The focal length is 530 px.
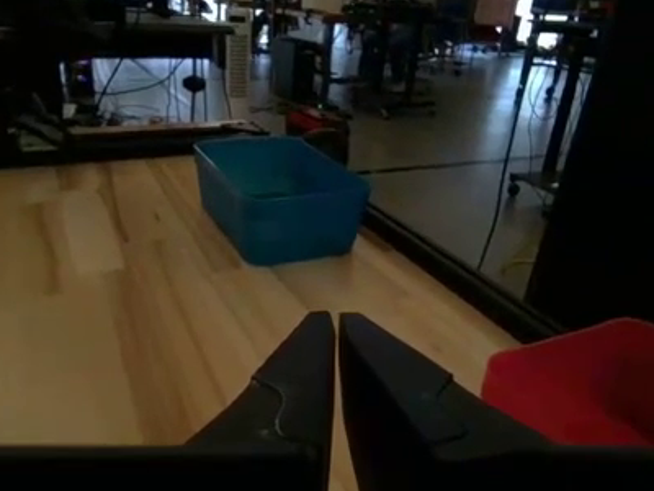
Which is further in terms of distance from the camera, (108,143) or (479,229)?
(479,229)

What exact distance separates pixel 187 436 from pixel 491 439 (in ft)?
0.85

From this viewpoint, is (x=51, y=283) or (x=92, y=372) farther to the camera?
(x=51, y=283)

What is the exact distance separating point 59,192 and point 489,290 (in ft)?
1.54

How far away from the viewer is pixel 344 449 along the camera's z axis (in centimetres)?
29.1

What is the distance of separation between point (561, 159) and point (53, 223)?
3.51m

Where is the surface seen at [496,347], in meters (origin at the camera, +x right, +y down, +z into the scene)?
(0.122, 0.074, 0.394)

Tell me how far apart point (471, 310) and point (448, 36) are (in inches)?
227.85

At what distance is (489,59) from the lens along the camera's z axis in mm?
6247

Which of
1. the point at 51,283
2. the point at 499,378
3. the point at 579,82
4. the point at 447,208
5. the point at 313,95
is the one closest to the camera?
the point at 499,378

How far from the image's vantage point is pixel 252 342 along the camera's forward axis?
14.48 inches

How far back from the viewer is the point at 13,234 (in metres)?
0.48

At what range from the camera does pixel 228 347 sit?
0.36 metres

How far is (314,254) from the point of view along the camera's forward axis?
1.607 feet

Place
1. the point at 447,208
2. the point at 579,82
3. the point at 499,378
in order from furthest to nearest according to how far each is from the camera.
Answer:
1. the point at 579,82
2. the point at 447,208
3. the point at 499,378

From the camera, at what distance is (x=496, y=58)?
632.4cm

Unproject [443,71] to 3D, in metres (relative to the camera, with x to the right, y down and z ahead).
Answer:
(1.302, -1.953, 6.057)

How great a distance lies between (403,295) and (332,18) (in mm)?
4897

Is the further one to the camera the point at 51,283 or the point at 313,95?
the point at 313,95

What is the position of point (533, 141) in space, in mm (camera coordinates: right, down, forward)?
(1632, -823, 4337)

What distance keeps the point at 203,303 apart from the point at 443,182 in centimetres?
315.8

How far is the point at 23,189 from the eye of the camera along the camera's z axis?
0.58 meters

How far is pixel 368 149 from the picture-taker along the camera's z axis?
394.8cm
